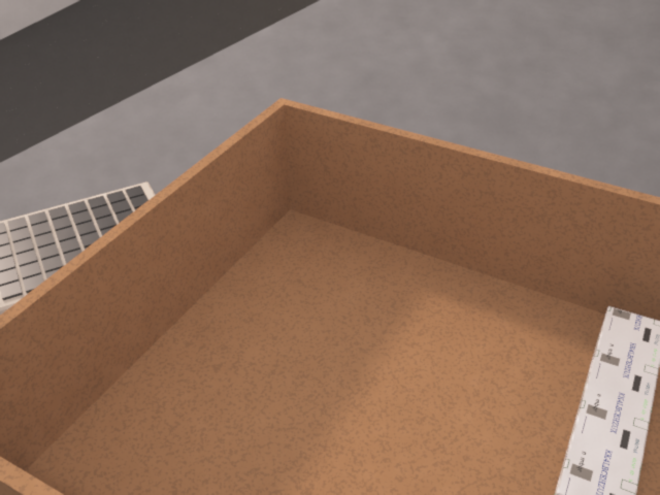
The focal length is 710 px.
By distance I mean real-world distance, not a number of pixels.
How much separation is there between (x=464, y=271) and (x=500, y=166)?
0.375 ft

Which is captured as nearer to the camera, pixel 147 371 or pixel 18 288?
pixel 147 371

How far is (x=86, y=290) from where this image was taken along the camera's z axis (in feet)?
1.594

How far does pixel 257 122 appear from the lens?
619 mm

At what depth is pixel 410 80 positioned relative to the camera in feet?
3.083

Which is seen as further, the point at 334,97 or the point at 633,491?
the point at 334,97

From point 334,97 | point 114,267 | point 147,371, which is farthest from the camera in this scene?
point 334,97

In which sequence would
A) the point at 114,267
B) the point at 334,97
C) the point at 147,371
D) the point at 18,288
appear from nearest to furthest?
the point at 114,267, the point at 147,371, the point at 18,288, the point at 334,97

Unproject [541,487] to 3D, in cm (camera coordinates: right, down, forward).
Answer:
(14.0, 15.9, 47.3)

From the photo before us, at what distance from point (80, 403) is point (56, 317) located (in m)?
0.084

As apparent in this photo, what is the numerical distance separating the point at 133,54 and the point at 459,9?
1943mm

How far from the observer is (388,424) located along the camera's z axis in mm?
513

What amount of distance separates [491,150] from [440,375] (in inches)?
13.57

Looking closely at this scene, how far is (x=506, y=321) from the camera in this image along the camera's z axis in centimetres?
59.2

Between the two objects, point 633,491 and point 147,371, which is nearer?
point 633,491

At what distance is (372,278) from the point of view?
2.082 feet

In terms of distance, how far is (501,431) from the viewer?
1.665ft

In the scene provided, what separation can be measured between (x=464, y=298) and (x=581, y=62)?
521 mm

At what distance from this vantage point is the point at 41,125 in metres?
2.351

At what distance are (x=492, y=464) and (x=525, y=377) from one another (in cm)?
8.5

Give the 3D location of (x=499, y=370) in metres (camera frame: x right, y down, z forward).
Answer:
(0.131, 0.095, 0.551)

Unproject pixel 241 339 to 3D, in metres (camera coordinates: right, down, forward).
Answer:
(-0.072, 0.075, 0.580)

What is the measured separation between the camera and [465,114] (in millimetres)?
868
